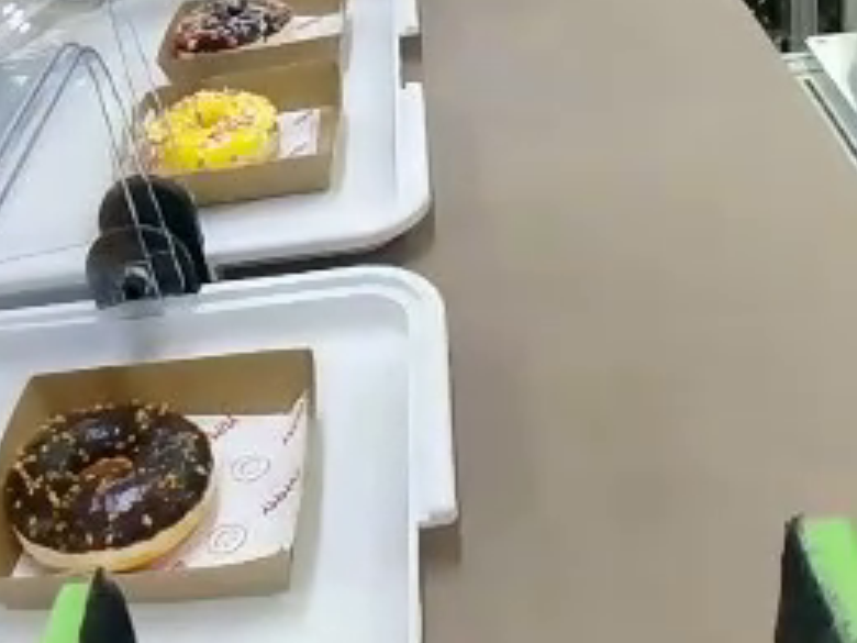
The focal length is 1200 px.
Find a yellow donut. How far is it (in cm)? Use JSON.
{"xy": [212, 126], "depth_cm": 75.7}
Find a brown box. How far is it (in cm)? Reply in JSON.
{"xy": [242, 552], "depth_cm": 48.0}
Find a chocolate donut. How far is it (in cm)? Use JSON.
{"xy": [110, 486], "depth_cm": 49.1}
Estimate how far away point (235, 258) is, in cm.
64.6
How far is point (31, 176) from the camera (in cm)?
79.5
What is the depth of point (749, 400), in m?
0.518
